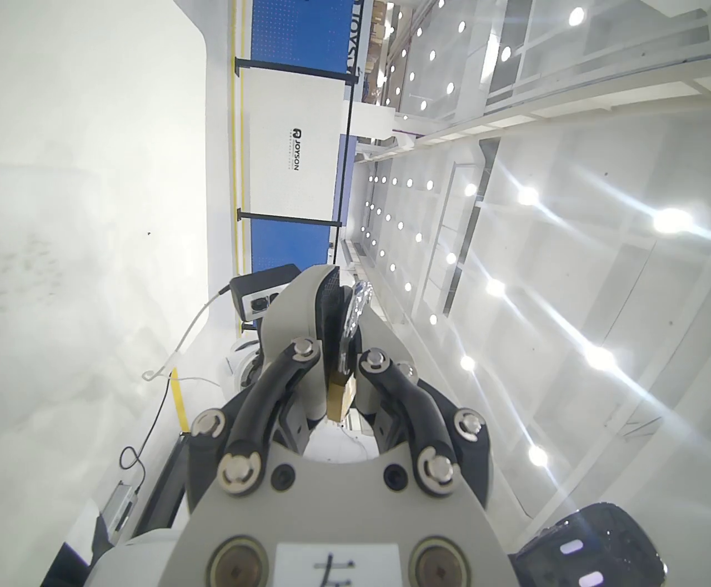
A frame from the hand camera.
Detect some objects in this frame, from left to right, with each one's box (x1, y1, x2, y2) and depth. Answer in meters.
1. white barrier panel: [241, 68, 345, 220]; 2.679 m
2. blue barrier panel: [249, 219, 330, 272]; 3.195 m
3. blue barrier panel: [251, 0, 353, 72]; 2.405 m

